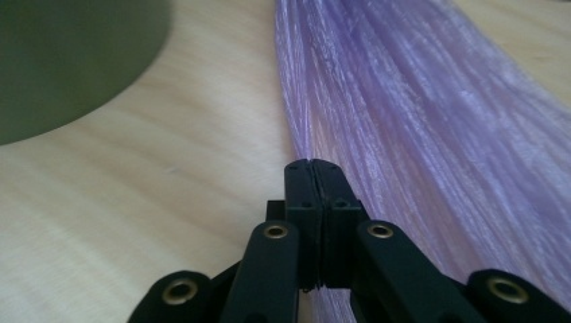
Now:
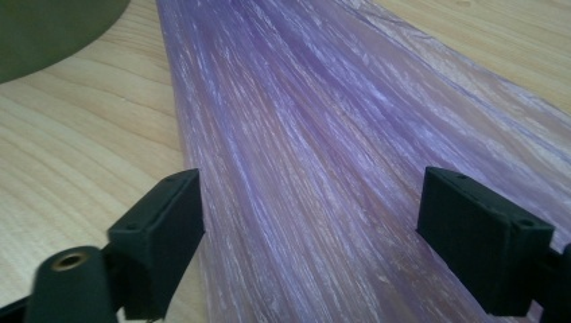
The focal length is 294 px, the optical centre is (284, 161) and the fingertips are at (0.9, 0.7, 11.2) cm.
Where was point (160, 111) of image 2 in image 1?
[219, 189]
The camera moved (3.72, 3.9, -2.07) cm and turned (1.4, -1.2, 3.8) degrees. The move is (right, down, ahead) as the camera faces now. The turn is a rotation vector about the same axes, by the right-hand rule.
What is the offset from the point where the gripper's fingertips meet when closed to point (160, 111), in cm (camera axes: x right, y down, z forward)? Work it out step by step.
Match in image 1: (219, 189)
Lens distortion: small
Corrected for the turn = (219, 189) rotated by (-1.4, 1.2, -3.8) degrees = (227, 200)
Disparity in y = 200 - 111 = 89 px
Pixels from centre = 200 - 161 = 39 px
Depth = (focal length × move down - pixels from centre × move ahead) / disparity = (294 × 3.9 - 39 × (-2.07)) / 89 = (1146.6 - (-80.73)) / 89 = 1227.33 / 89 = 13.8 cm
Right of the camera = (x - centre x) × depth / focal length = (160 - 284) × 13.8 / 294 = -5.8 cm
Down from the camera = (y - centre y) × depth / focal length = (111 - 161) × 13.8 / 294 = -2.3 cm
From the fingertips = (right, down, depth) - fingertips = (-5.8, -2.3, 13.8) - (0.9, 0.7, 11.2) = (-6.7, -3.0, 2.6) cm
Would closing now pinch that exact spot? no
